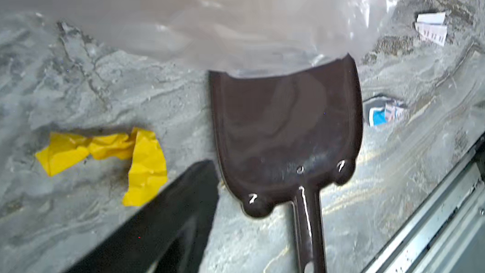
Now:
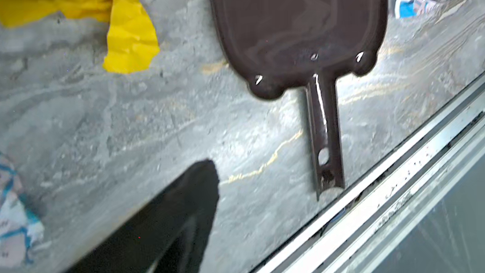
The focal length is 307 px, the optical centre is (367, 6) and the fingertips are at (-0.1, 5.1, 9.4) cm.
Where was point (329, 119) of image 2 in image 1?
[314, 231]
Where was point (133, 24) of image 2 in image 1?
[149, 160]
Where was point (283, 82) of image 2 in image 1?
[273, 198]
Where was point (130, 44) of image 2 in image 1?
[145, 178]
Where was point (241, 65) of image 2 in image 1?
[236, 185]
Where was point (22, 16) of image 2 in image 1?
[64, 163]
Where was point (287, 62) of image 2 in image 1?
[276, 178]
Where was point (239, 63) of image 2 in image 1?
[235, 183]
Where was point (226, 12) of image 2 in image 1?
[226, 137]
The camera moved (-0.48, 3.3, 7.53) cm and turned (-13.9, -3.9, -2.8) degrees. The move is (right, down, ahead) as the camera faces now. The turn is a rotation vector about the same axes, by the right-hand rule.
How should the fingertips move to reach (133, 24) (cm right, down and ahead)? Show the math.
In image 1: (149, 160)
Lens distortion: small
With the camera's turn undone = (149, 160) rotated by (13.9, 3.9, 2.8) degrees = (190, 62)
Disparity in x = 190 − 133 = 57 px
Pixels from centre = 190 − 367 = -177 px
Depth = (focal length × move right − pixels from centre × move ahead) ÷ disparity = (307 × (-0.48) − (-177) × 7.53) ÷ 57 = (-147.36 − (-1332.81)) ÷ 57 = 1185.45 ÷ 57 = 20.8 cm
Right of the camera = (x − centre x) × depth ÷ focal length = (133 − 367) × 20.8 ÷ 307 = -15.9 cm
Down from the camera = (y − centre y) × depth ÷ focal length = (24 − 6) × 20.8 ÷ 307 = 1.2 cm
From the fingertips = (right, down, depth) − fingertips = (-15.9, 1.2, 20.8) − (-0.1, 5.1, 9.4) = (-15.8, -3.9, 11.4) cm
Between the fingers? no
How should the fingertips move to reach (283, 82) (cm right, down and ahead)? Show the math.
In image 1: (273, 198)
Lens distortion: small, but non-square pixels can throw off triangulation
Depth ≈ 27.3 cm
Right of the camera ≈ -7.5 cm
Down from the camera ≈ 6.3 cm
From the fingertips = (right, down, depth) − fingertips = (-7.5, 6.3, 27.3) − (-0.1, 5.1, 9.4) = (-7.4, 1.2, 17.9) cm
Between the fingers? no
